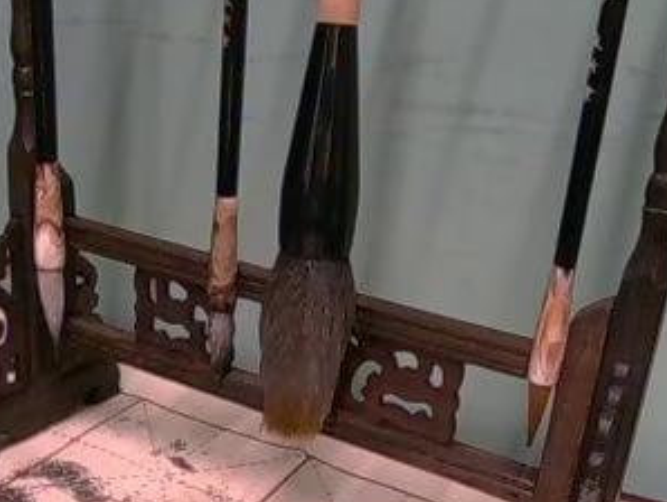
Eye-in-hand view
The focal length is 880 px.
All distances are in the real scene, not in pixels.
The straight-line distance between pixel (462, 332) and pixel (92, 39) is 295 mm.
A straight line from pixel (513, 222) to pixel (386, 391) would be 121 mm long.
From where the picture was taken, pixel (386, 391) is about 318 mm away.
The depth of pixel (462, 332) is 297 mm.
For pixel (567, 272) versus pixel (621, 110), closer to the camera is pixel (567, 272).
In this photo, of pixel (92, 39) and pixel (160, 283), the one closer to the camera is pixel (160, 283).
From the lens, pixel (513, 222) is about 401 mm away.
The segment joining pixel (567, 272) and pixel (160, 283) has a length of 171 mm.
